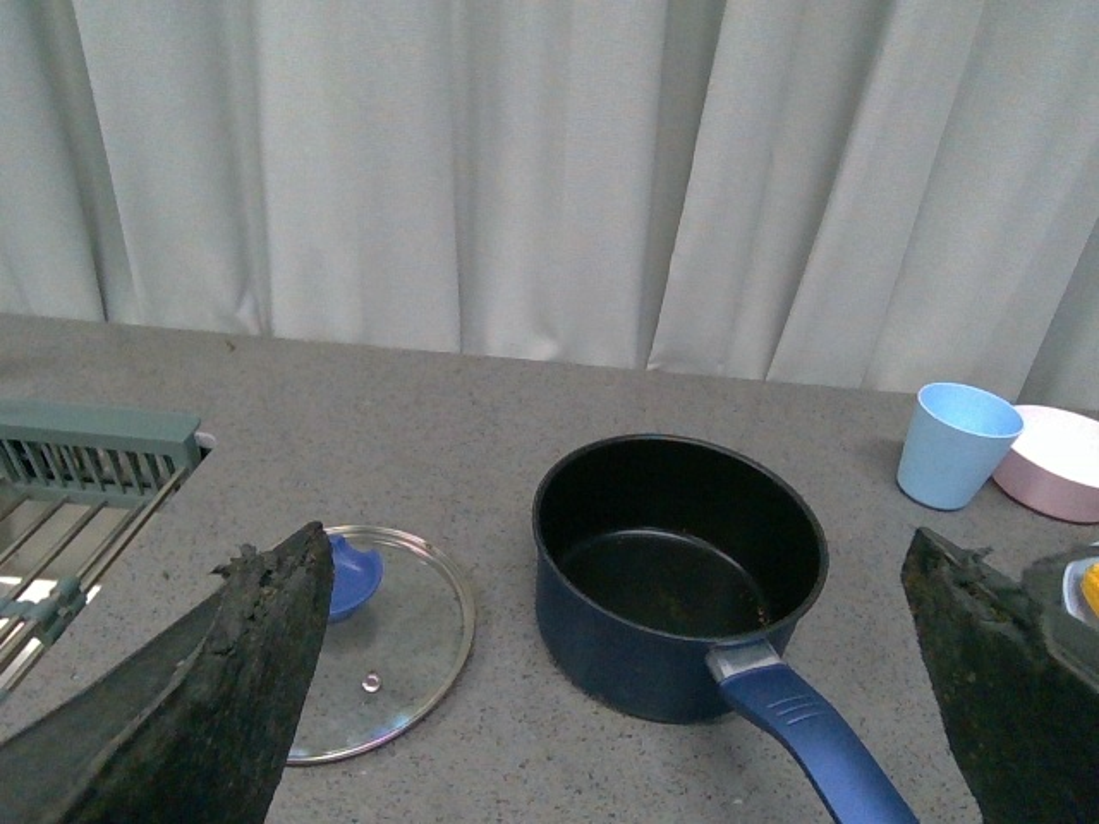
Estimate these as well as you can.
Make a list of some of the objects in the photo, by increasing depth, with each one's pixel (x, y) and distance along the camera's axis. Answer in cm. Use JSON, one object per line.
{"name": "glass pot lid", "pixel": [382, 668], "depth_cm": 40.0}
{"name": "yellow object", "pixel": [1089, 582], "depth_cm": 45.7}
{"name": "dark blue saucepan", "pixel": [675, 574], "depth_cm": 47.0}
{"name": "light blue cup", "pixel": [957, 435], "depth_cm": 51.7}
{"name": "pink bowl", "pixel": [1051, 469], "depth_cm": 53.8}
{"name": "dish drying rack", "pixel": [78, 483], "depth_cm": 62.5}

